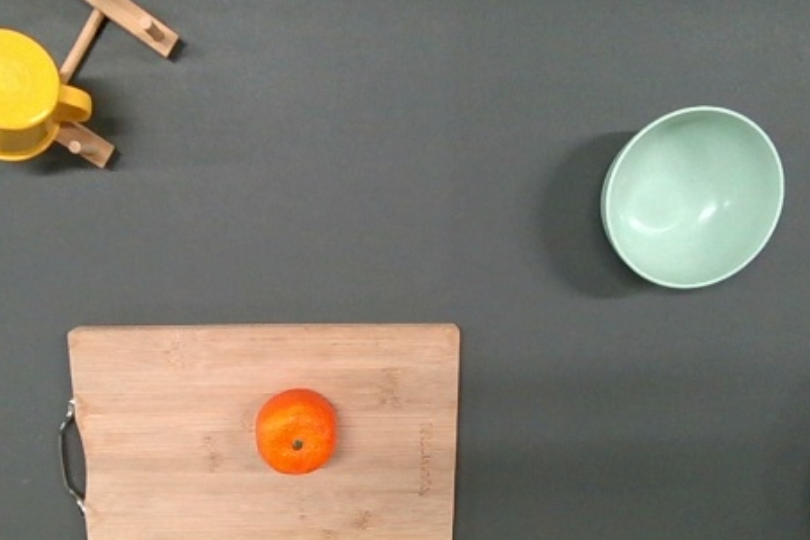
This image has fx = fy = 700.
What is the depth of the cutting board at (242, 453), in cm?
61.5
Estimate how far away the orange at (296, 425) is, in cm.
56.7
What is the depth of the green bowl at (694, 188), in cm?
54.6
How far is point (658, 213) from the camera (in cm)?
56.6
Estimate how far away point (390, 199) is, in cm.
57.3
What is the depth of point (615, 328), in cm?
59.5
